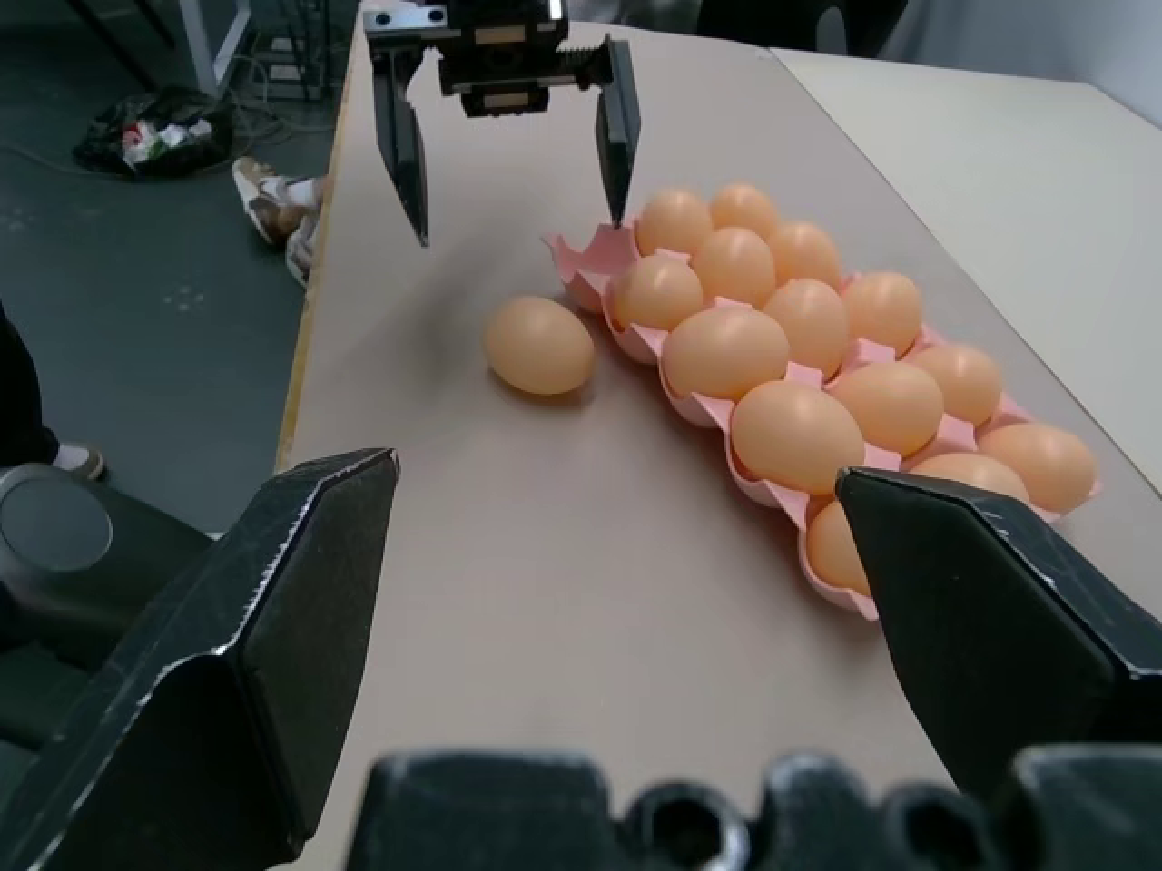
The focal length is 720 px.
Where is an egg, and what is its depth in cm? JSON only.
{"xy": [540, 345], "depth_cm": 28.9}
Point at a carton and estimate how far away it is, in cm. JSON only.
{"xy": [578, 265], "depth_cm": 35.5}
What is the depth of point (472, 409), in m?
0.297
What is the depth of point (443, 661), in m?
0.219
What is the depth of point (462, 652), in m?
0.222
